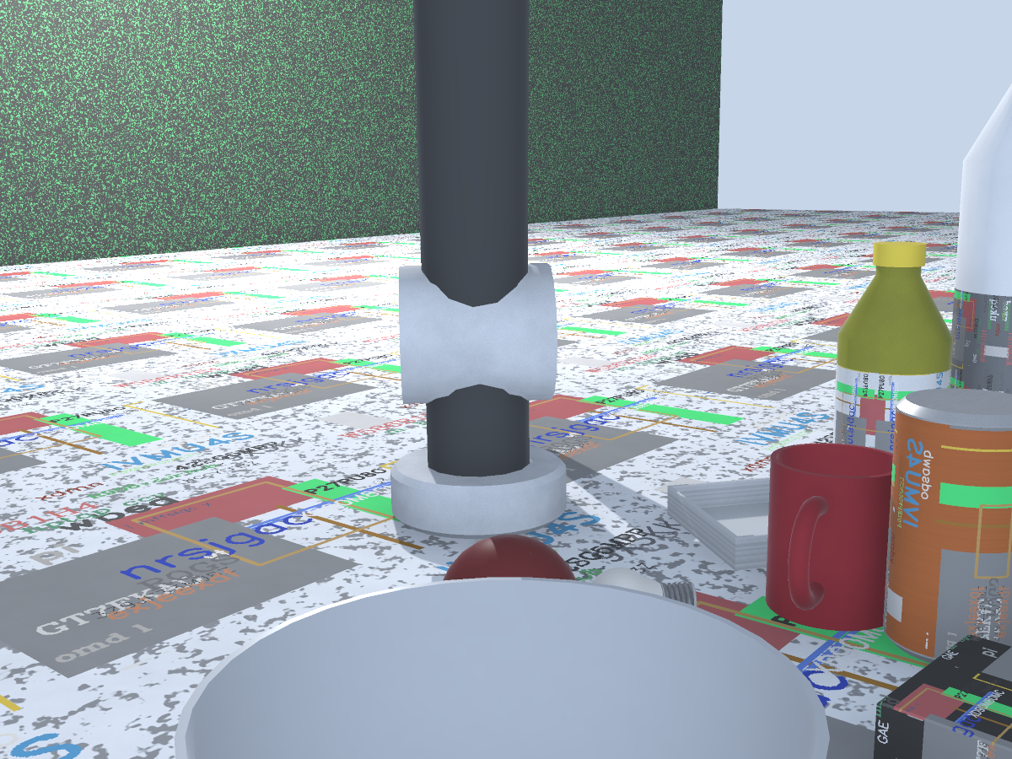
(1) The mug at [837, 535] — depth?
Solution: 53.6 cm
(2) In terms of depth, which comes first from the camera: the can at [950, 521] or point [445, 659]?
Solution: Point [445, 659]
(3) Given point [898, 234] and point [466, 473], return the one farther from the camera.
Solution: Point [898, 234]
